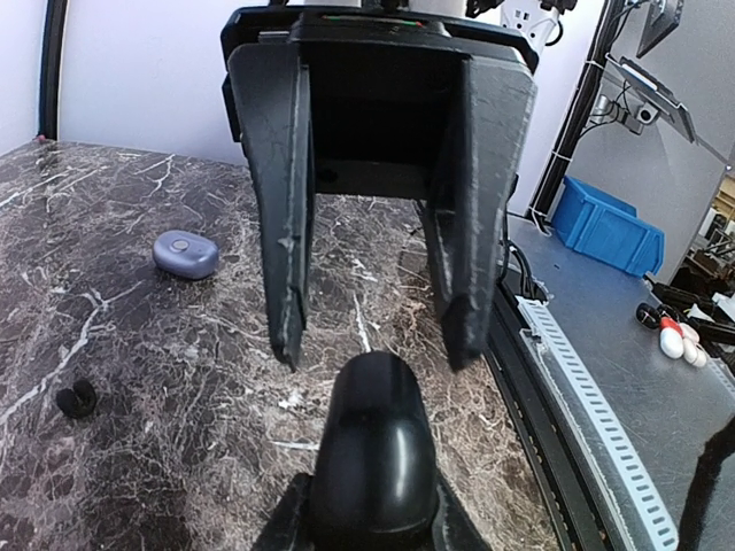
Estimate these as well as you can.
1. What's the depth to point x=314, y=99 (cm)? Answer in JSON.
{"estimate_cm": 11.2}
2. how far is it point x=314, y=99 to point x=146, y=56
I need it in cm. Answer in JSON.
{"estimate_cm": 65.6}
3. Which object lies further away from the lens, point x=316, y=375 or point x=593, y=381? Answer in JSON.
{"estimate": "point x=593, y=381"}
